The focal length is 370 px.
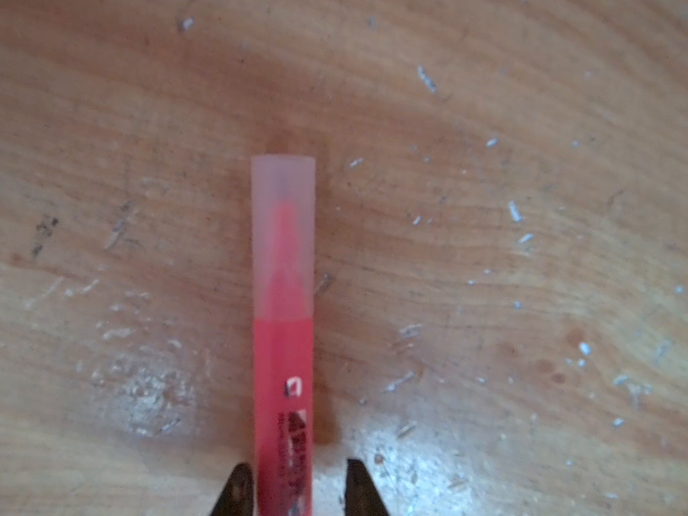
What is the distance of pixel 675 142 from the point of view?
0.359 feet

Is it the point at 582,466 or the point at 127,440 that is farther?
the point at 582,466

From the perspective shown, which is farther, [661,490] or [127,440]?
[661,490]

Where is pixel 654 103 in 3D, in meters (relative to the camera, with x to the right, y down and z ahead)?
(0.077, -0.036, 0.107)

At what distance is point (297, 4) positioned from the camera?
3.57 inches

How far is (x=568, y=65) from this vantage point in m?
0.103

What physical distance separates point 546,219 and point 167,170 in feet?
0.324

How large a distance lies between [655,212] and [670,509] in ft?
0.271

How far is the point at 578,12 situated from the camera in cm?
10.2

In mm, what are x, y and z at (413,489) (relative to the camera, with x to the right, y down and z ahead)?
(19, 63, 109)

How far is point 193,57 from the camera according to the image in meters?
0.088

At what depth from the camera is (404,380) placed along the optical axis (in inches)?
4.15

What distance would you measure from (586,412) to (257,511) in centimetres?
9.5

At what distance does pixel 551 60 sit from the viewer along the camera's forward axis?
4.02 inches

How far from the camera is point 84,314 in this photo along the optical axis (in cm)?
8.9

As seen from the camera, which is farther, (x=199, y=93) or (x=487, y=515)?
(x=487, y=515)

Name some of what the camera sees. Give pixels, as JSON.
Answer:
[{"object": "translucent cap", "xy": [283, 234]}]

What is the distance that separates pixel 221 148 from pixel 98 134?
3.1 centimetres
